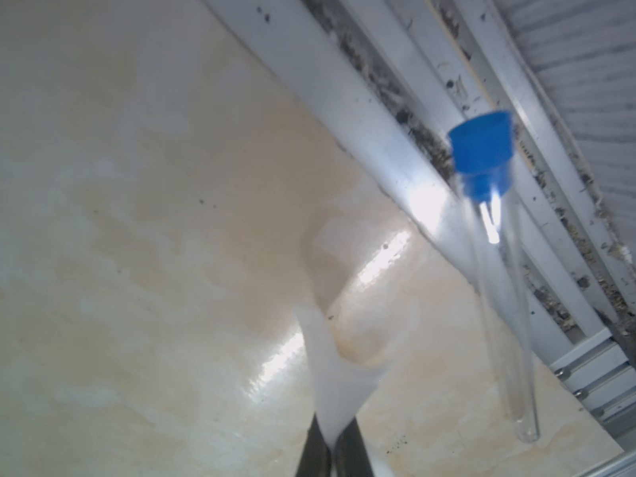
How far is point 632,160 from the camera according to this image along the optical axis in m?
0.102

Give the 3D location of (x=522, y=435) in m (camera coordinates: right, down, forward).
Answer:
(0.122, 0.109, 0.145)

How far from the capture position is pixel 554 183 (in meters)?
0.130

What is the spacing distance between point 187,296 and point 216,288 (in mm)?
11

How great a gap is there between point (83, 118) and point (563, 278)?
20.5 cm

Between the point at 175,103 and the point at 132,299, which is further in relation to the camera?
the point at 132,299

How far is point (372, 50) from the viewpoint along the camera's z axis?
0.296ft

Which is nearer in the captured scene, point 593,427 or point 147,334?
point 147,334

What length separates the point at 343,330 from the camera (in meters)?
0.111

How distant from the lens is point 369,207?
0.092 m

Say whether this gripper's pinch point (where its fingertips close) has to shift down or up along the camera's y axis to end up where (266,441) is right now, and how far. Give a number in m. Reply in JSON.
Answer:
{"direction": "down", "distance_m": 0.042}

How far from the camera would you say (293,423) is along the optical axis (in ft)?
0.431

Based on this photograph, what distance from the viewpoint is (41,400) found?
0.118m

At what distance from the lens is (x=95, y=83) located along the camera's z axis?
7.7cm

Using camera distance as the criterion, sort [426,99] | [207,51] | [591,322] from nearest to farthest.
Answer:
[207,51] < [426,99] < [591,322]

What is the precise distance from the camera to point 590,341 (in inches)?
5.41

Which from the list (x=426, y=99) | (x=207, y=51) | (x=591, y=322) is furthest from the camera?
(x=591, y=322)

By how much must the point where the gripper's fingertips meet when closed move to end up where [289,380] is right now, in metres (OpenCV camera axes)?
(-0.020, 0.005, 0.028)

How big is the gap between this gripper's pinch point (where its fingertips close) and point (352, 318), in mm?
30

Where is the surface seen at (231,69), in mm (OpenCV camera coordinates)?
(-23, -42, 77)

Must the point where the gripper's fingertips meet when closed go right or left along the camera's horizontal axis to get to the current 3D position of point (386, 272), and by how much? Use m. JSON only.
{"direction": "right", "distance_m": 0.020}

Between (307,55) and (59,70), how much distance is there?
0.064 meters

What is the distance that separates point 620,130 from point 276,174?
0.436ft

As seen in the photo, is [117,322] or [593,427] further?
[593,427]

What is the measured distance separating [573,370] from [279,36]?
0.727 ft

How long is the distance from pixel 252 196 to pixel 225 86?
0.096 ft

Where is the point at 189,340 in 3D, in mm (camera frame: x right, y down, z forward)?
(-51, 39, 109)
